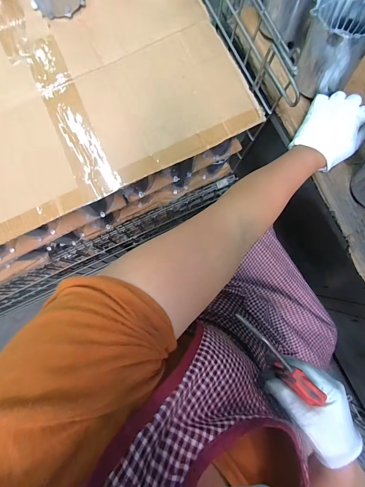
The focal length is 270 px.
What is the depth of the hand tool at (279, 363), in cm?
30.2
